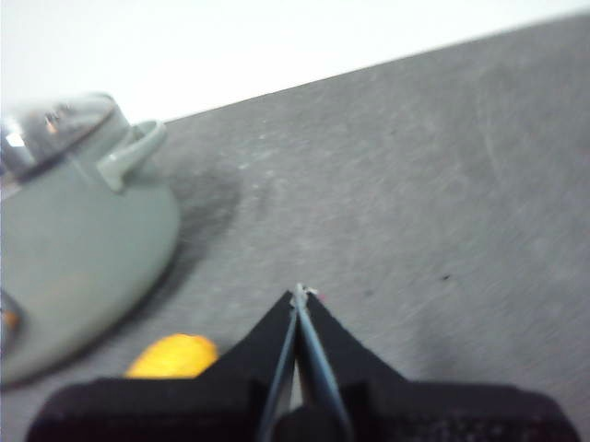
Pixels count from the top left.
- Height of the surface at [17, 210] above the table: 13 cm
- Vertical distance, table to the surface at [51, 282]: 8 cm
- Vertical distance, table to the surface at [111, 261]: 6 cm
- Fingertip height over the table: 12 cm
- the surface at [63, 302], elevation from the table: 6 cm
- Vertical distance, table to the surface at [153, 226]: 6 cm
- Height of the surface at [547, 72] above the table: 0 cm
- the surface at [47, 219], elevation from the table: 11 cm
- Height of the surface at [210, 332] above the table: 0 cm
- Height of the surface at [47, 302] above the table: 7 cm
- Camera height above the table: 21 cm
